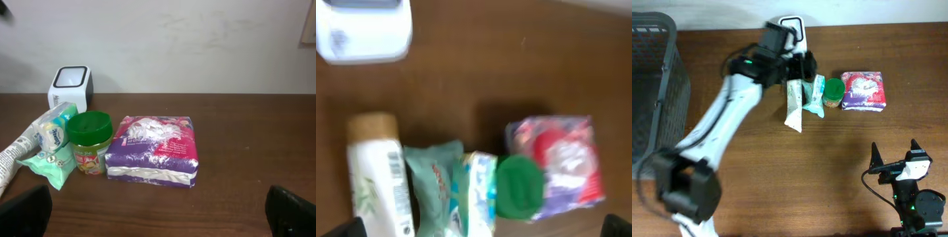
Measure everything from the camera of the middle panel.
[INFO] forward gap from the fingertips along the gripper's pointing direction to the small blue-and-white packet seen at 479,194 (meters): 0.11
